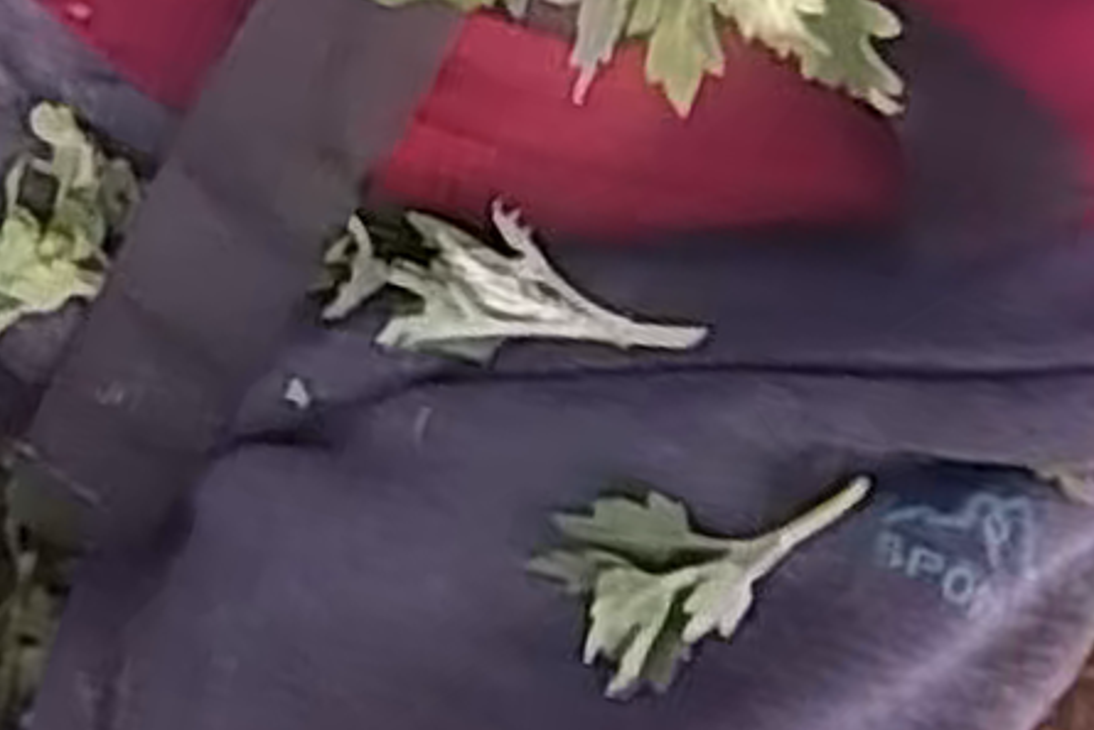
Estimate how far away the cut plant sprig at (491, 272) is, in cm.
32.4
